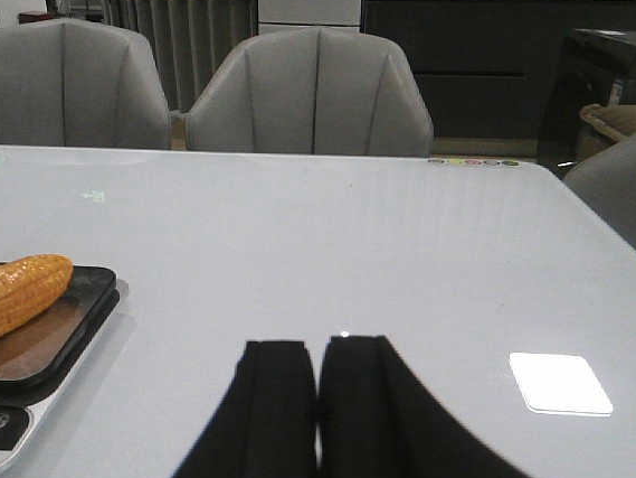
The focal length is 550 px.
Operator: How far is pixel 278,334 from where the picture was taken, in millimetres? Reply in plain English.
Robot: The depth of pixel 278,334 is 442 mm.
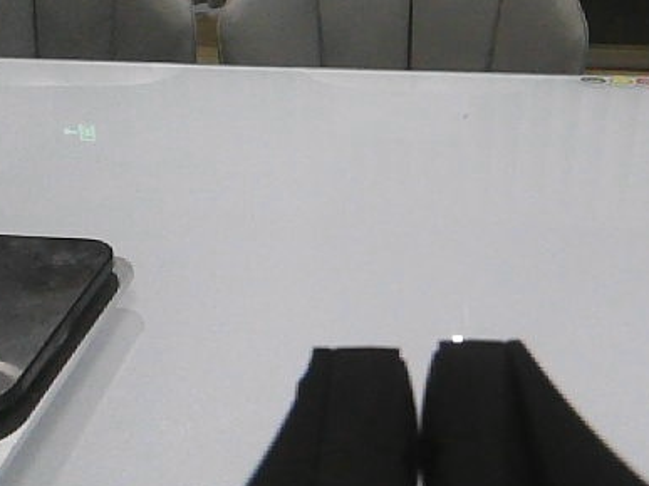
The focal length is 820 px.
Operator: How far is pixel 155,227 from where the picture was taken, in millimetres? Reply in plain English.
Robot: The depth of pixel 155,227 is 565 mm.
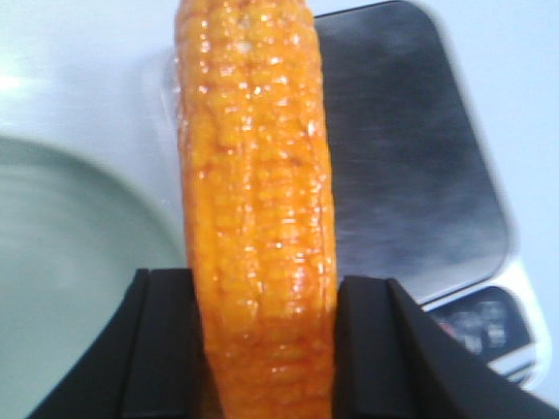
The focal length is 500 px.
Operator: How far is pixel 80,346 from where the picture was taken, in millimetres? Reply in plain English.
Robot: The depth of pixel 80,346 is 210 mm.
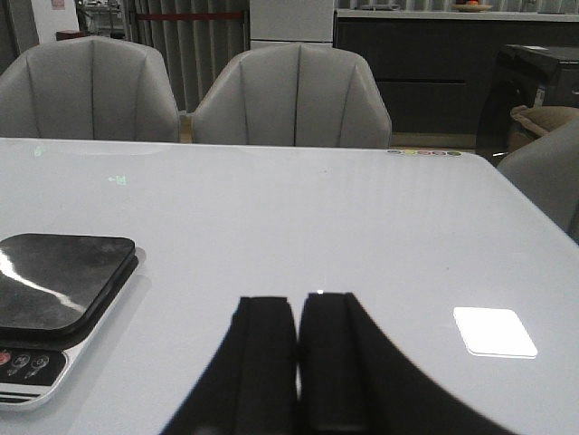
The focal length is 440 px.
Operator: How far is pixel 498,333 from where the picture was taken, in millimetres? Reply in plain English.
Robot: The depth of pixel 498,333 is 393 mm.
